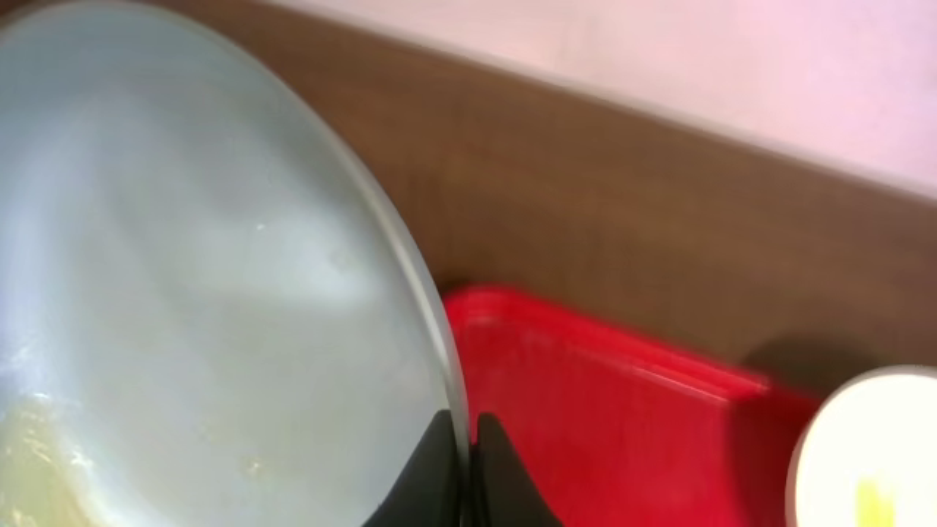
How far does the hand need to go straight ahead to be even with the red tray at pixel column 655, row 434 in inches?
6
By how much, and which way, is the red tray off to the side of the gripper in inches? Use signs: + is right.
4
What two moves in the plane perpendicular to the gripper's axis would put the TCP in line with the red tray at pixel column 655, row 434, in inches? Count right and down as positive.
[4, 6]
